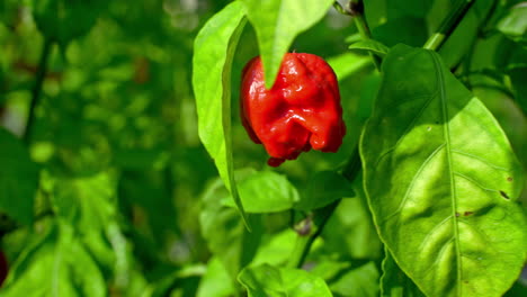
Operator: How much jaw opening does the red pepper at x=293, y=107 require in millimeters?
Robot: 34 mm.
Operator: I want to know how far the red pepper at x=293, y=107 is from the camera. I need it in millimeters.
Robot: 289 mm.
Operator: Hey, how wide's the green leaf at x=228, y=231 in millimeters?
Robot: 25 mm.
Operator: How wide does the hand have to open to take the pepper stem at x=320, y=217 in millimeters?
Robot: 6 mm.
